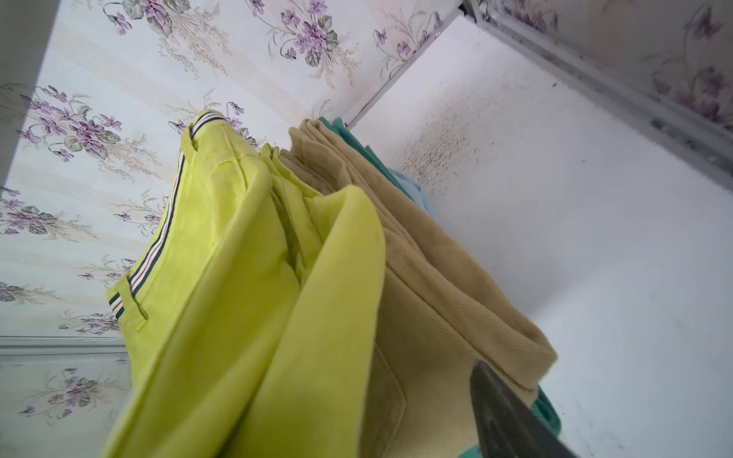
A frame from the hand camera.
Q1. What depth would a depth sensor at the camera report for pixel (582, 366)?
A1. 19.2 centimeters

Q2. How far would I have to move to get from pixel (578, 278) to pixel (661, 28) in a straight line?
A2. 19.9 centimeters

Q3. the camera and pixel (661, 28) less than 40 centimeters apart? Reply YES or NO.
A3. YES

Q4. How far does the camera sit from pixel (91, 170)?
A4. 42.9 centimeters

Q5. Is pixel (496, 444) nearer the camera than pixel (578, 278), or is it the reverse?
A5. pixel (496, 444)

